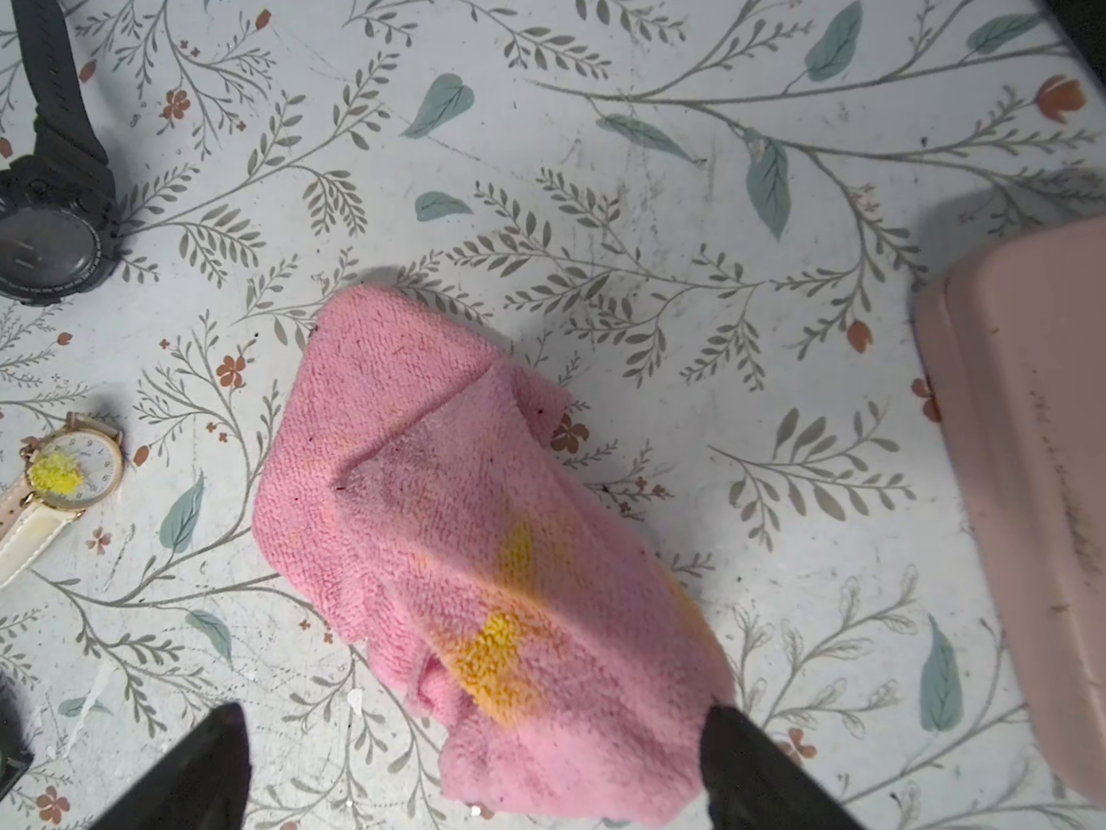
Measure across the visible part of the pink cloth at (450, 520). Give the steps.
Physical span ≈ 17.9 cm
Edges: (310, 337), (675, 815)
Apparent span = √((675 - 310)² + (815 - 337)²) = 601 px
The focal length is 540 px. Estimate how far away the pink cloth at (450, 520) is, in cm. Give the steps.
Distance from the camera = focal length · physical span / apparent span = 540 · 17.9 / 601 = 16.1 cm
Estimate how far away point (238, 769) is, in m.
0.09
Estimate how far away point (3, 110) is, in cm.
24.8
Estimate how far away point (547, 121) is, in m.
0.21
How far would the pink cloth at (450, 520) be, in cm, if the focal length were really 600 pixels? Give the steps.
Distance from the camera = focal length · physical span / apparent span = 600 · 17.9 / 601 = 17.9 cm
